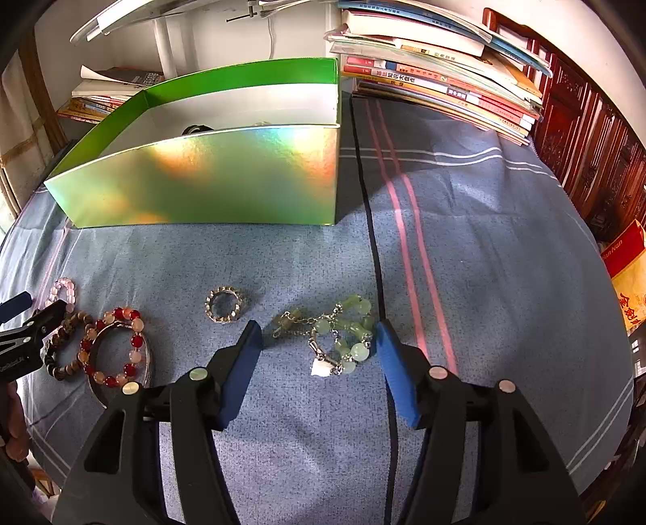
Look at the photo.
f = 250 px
Is distance camera to the spot at (189, 299) smaller than 300 mm? Yes or no?
yes

Depth-wise, which is further back, the spot at (112, 202) or the spot at (300, 473)? Tell me briefly.
The spot at (112, 202), I'd say.

Which one is closer to the lens, the spot at (506, 172) or the spot at (242, 274), in this image? Tell me briefly.
The nearer one is the spot at (242, 274).

Find the distance between the spot at (267, 432) and the camera. Tell me briefly.
96 mm.

Give the depth of the spot at (399, 370) relative to the camera. Tell me briefly.
I'd say 81 mm.

